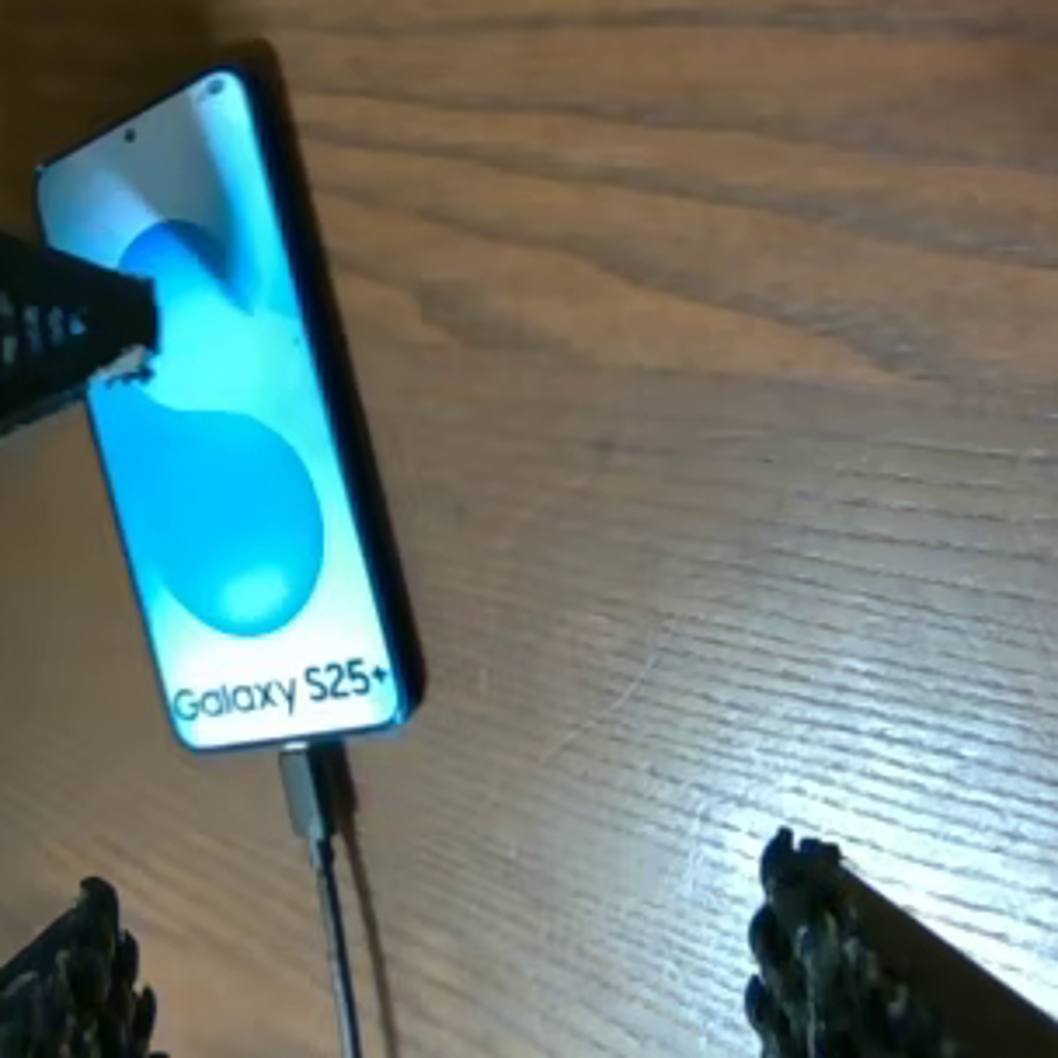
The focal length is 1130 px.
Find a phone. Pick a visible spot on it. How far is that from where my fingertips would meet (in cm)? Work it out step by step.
Where the fingertips would meet: pixel (408, 981), depth ~ 9.5 cm
Phone: pixel (231, 436), depth ~ 26.9 cm
Forward = object depth - fingertip depth = 26.9 - 9.5 = 17.4 cm
Right of the fingertips ~ -4.2 cm
Down from the fingertips ~ -6.6 cm
Straight-line distance = sqrt(forward**2 + right**2 + down**2) = sqrt(17.4**2 + (-4.2)**2 + (-6.6)**2) = 19.1 cm
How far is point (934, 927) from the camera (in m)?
0.201
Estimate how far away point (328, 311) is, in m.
0.261
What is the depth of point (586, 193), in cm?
21.7
